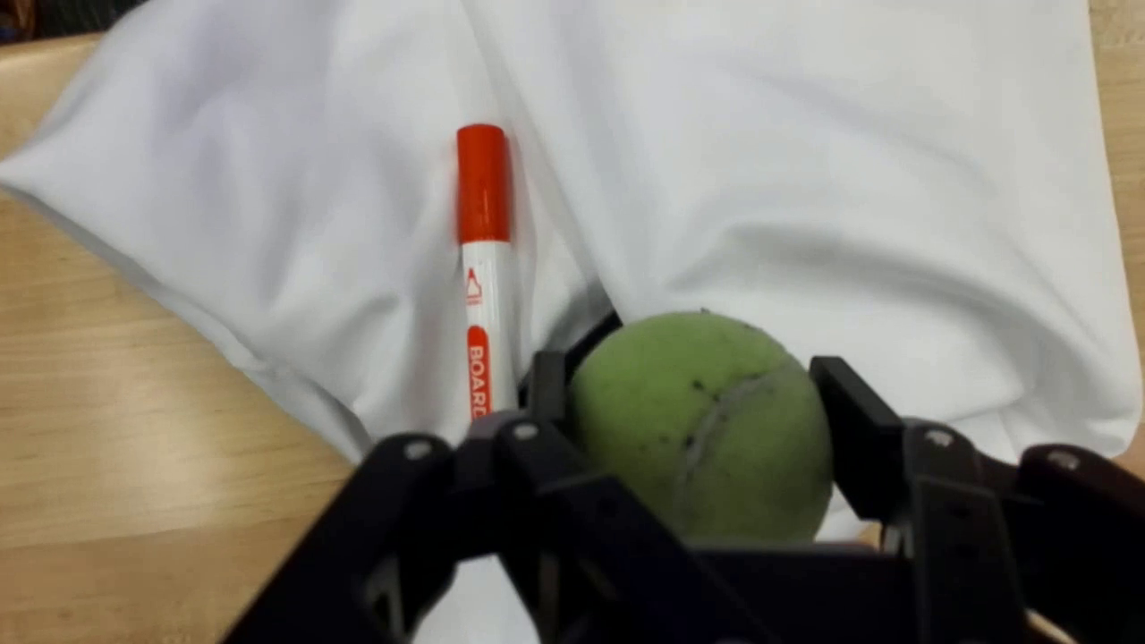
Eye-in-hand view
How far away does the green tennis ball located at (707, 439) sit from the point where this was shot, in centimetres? 13.0
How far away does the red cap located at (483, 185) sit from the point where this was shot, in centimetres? 20.7
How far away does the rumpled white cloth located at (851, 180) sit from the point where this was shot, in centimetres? 20.0
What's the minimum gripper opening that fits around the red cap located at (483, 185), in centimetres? 1.5
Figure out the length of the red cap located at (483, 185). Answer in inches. 1.4
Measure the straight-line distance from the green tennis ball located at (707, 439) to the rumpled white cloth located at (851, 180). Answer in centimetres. 11.3
